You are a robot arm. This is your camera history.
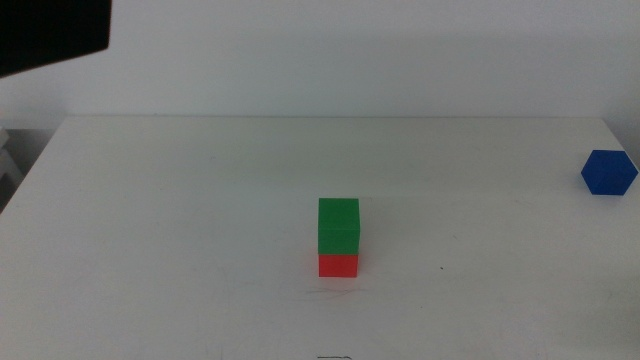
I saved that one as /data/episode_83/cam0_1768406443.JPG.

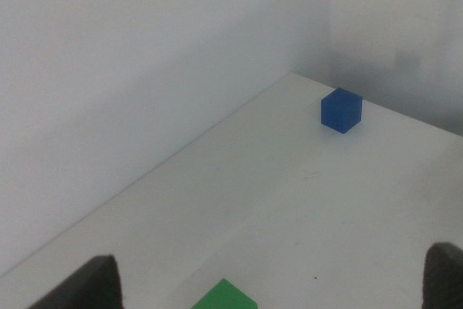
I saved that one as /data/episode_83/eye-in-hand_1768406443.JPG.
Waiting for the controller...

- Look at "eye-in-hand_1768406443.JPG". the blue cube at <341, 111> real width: 7 cm
